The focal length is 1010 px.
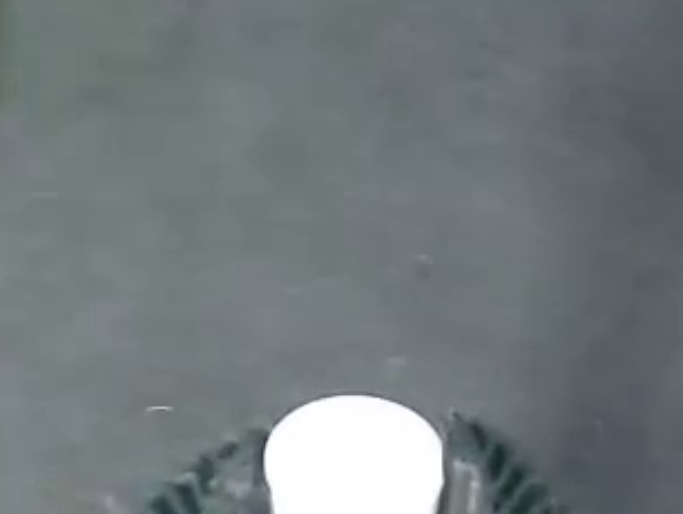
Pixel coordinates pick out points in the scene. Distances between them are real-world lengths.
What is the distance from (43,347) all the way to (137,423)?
0.024 m

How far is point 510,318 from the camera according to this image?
0.634 ft

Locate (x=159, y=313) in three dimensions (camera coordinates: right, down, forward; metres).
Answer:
(-0.035, 0.011, 0.197)

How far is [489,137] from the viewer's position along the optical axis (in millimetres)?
182

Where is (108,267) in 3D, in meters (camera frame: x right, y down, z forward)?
(-0.044, 0.002, 0.194)

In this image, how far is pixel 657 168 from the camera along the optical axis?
0.597 ft

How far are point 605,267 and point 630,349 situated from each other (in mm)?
18

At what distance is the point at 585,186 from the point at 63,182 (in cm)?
9.5

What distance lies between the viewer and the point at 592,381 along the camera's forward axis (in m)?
0.197

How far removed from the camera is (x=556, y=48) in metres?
0.176

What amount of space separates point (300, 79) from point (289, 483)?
0.277 feet

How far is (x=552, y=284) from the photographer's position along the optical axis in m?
0.191

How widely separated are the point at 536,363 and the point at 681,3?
71mm

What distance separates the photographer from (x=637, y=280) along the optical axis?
0.190 metres

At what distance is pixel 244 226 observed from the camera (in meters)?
0.190

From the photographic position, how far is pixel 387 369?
0.198m

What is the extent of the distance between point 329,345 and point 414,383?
0.019 metres

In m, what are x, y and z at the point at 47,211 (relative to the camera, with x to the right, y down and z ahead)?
(-0.054, -0.008, 0.190)
